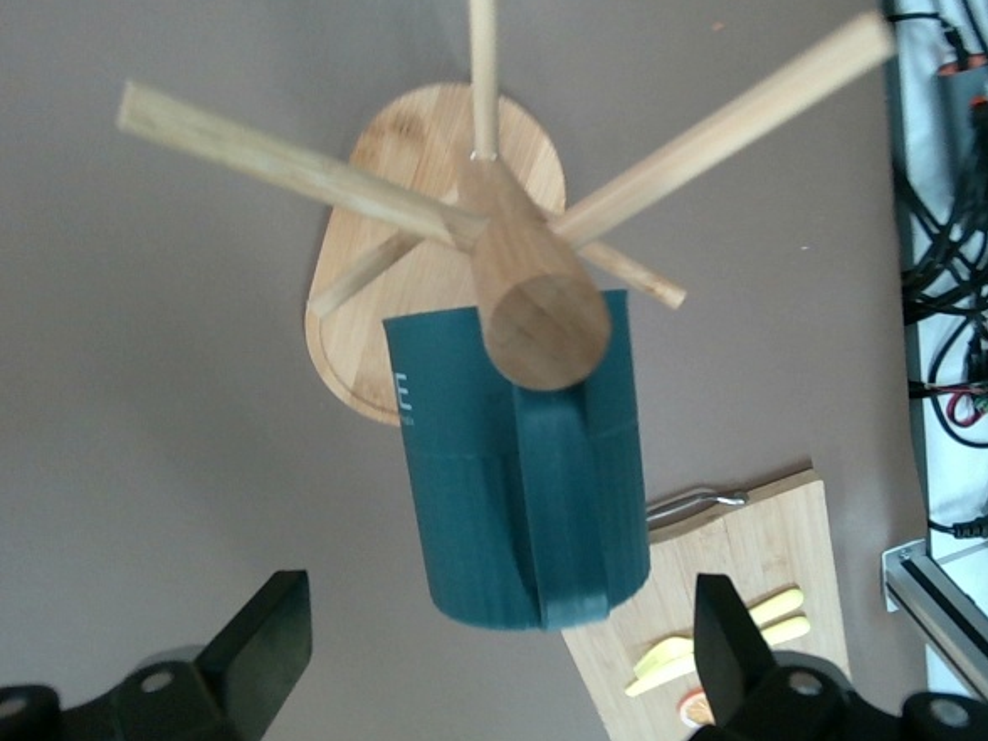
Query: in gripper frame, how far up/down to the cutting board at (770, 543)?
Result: 4.6 inches down.
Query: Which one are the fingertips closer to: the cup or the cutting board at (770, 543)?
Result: The cup.
